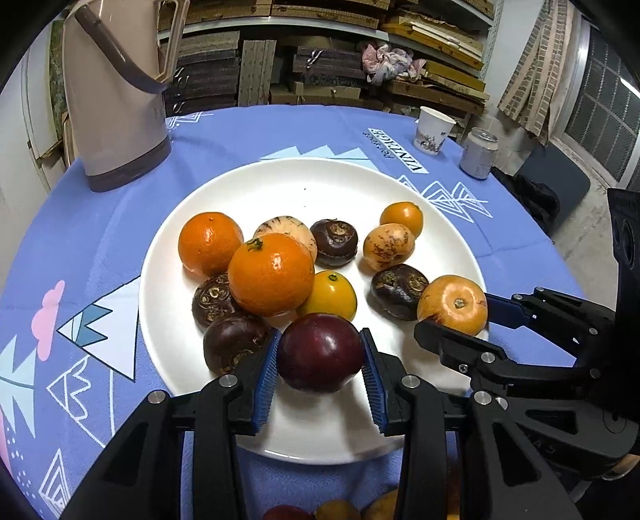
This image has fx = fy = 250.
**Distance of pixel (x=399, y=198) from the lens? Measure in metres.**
Approximately 0.234 m.

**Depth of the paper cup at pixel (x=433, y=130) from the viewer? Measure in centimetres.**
Approximately 36.4 cm.

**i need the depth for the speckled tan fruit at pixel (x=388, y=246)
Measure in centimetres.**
Approximately 16.9 cm.

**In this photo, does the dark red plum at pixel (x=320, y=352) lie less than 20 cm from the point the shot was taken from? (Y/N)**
Y.

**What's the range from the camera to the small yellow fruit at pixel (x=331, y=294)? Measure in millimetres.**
Approximately 137 mm.

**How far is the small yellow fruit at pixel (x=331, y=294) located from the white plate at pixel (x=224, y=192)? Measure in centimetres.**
Approximately 14.4 cm.

